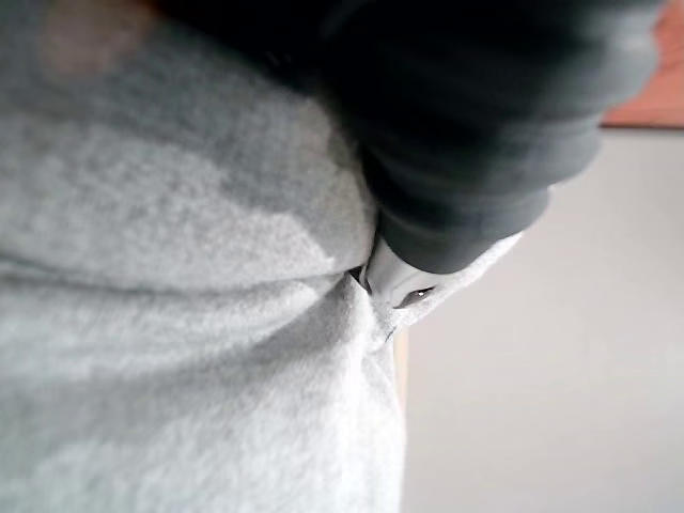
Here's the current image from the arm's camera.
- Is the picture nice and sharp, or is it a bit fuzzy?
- Fuzzy, with much of it blurred
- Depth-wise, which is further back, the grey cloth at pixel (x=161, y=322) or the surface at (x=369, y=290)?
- the surface at (x=369, y=290)
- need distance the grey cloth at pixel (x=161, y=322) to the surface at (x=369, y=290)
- 50 mm
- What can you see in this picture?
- There is a creased grey cloth, a dark ridged object with a pale tip pressing against it, a plain pale surface and a reddish-orange patch in the corner.
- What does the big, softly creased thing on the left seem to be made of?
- Soft, heathered fabric
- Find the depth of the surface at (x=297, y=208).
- 67 mm
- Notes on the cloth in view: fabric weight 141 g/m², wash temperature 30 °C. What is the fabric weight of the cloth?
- 141 g/m²
